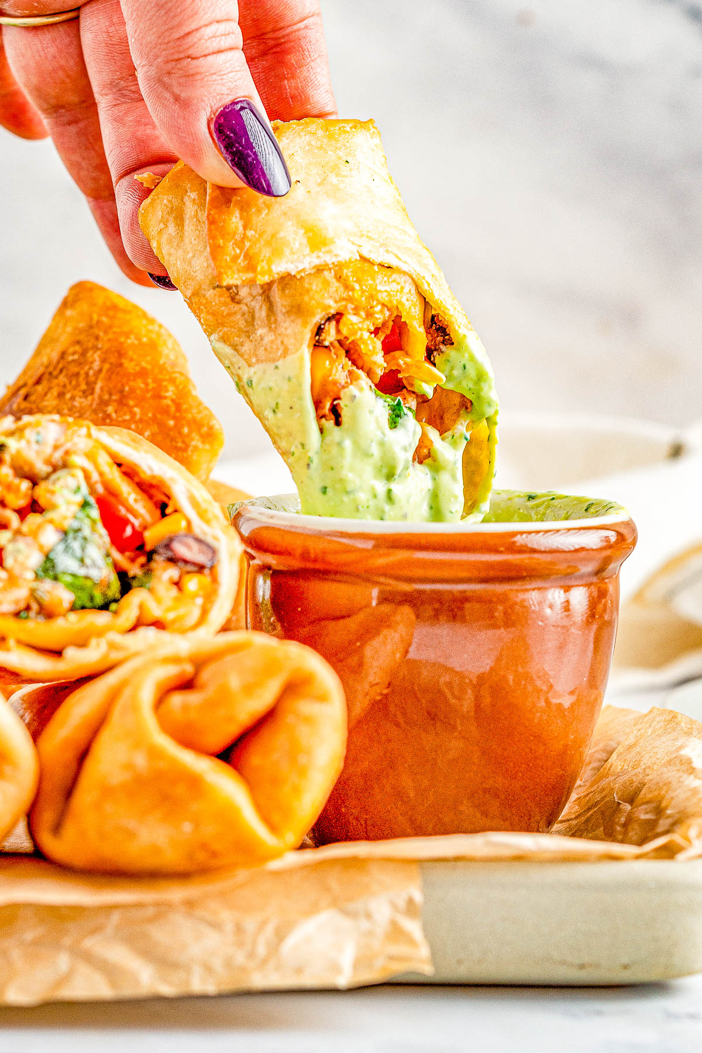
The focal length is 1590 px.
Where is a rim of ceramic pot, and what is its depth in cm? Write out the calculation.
Location: (338, 526)
Edge pixels: (234, 513), (628, 519)
Size in pixels = √((628 - 234)² + (519 - 513)²) = 394 px
Actual size ≈ 7.2 cm
Distance = focal length × actual size / size in pixels = 1590 × 7.2 / 394 = 29.1 cm
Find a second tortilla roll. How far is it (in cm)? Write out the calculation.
Location: (178, 752)
Edge pixels: (30, 818), (342, 701)
Size in pixels = √((342 - 30)² + (818 - 701)²) = 333 px
Actual size ≈ 5.4 cm
Distance = focal length × actual size / size in pixels = 1590 × 5.4 / 333 = 25.8 cm
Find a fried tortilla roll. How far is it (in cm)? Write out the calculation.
Location: (336, 326)
Edge pixels: (184, 165), (453, 519)
Size in pixels = √((453 - 184)² + (519 - 165)²) = 445 px
Actual size ≈ 8.8 cm
Distance = focal length × actual size / size in pixels = 1590 × 8.8 / 445 = 31.4 cm
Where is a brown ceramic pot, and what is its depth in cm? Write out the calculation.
Location: (446, 657)
Edge pixels: (235, 518), (585, 749)
Size in pixels = √((585 - 235)² + (749 - 518)²) = 419 px
Actual size ≈ 7.8 cm
Distance = focal length × actual size / size in pixels = 1590 × 7.8 / 419 = 29.6 cm
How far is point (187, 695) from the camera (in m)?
0.257
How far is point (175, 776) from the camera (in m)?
0.251
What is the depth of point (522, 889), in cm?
26.3
